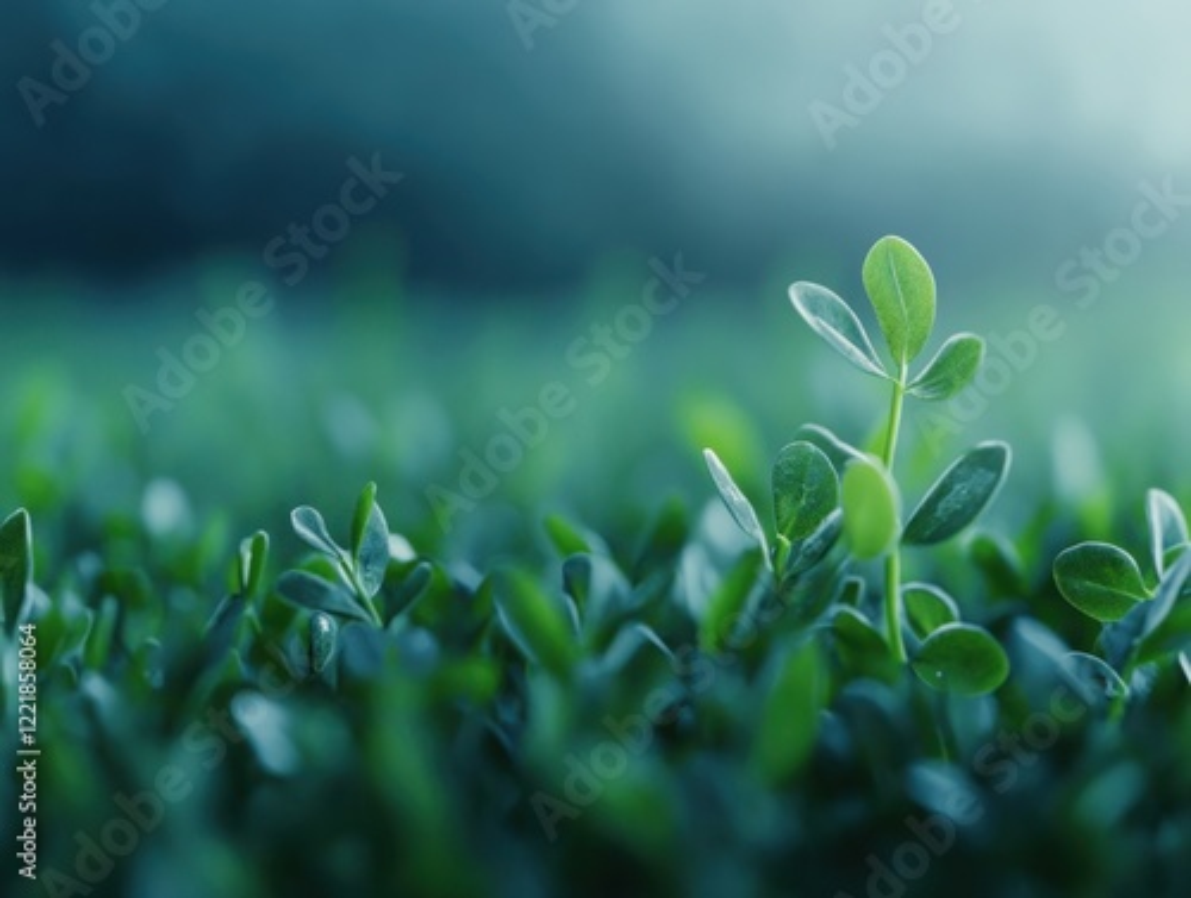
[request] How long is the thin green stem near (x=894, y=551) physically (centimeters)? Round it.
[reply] 4 centimeters
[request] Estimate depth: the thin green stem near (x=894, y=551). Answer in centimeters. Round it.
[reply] 31 centimeters
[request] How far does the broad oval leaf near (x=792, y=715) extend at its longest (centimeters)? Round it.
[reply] 2 centimeters
